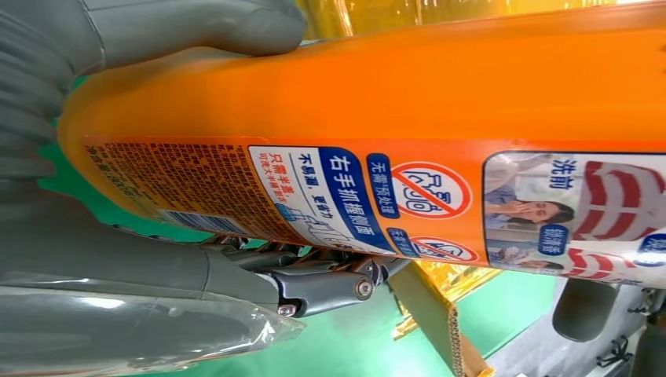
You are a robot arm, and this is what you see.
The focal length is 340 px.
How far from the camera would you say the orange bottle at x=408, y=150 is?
8.3 centimetres

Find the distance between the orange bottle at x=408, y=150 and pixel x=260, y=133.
4.2 centimetres

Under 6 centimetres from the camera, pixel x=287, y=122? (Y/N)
N

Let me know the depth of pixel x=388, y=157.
8.6 centimetres

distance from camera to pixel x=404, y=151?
8.4 centimetres

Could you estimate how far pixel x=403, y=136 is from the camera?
8.2 centimetres

